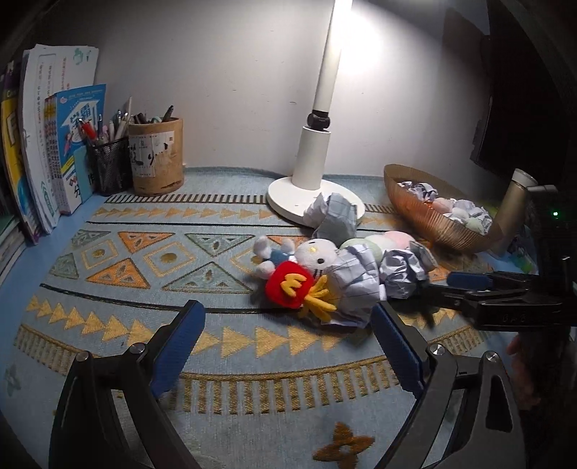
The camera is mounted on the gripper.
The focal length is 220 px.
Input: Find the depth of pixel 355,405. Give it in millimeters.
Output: 122
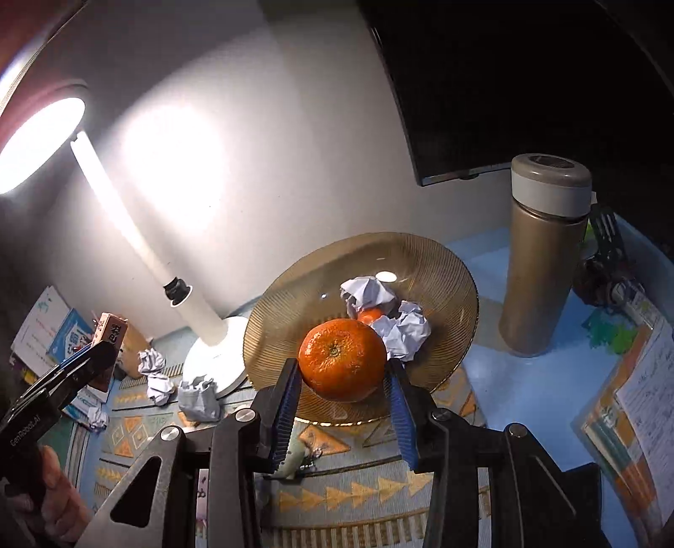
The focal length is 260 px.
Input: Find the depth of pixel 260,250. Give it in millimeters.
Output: 388
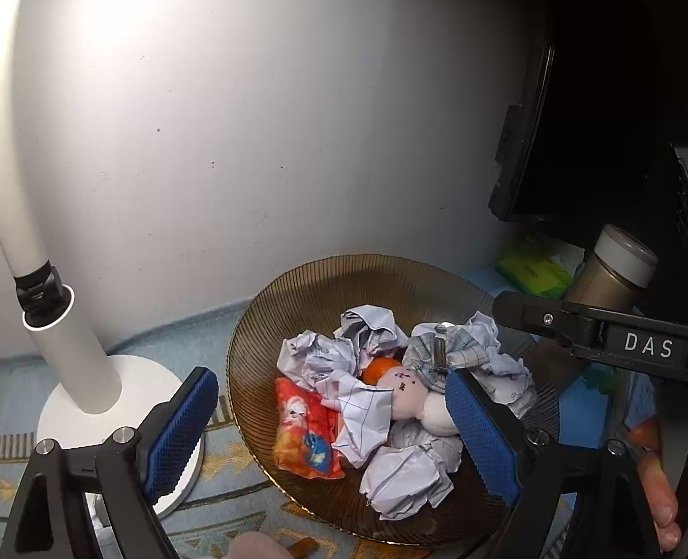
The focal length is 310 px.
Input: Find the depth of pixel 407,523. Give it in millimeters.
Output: 150
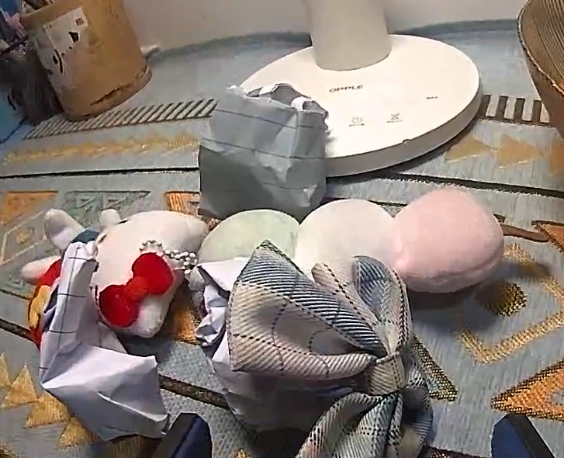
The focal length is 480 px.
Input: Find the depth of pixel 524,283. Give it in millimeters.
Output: 164
